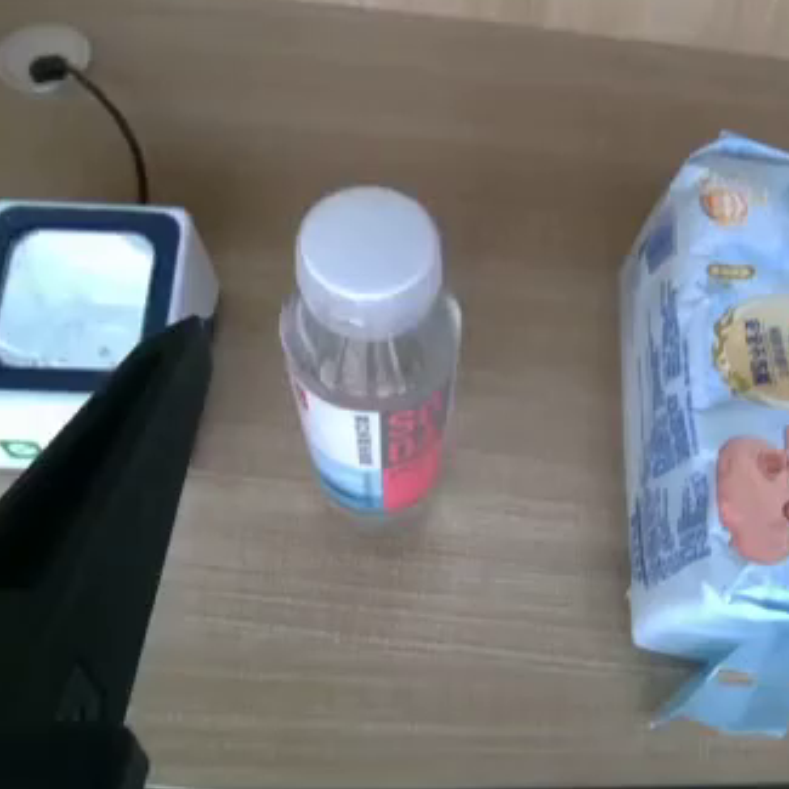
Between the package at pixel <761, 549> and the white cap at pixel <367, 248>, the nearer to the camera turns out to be the white cap.
